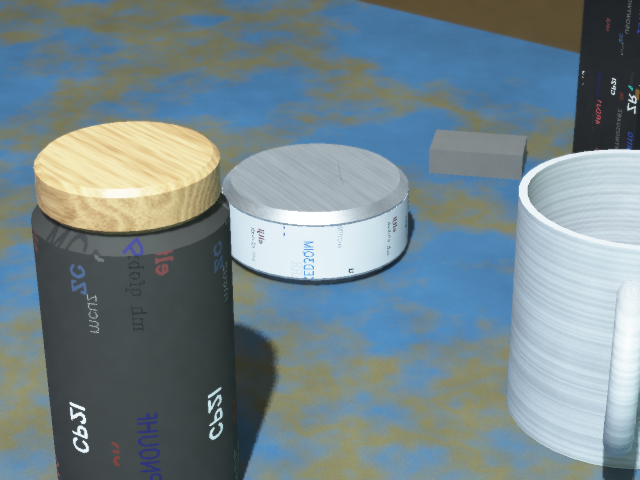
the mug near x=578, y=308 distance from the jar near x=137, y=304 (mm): 154
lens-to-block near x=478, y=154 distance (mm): 743
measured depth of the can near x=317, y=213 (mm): 629
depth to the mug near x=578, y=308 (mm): 499
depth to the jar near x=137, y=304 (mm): 444
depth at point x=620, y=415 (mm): 468
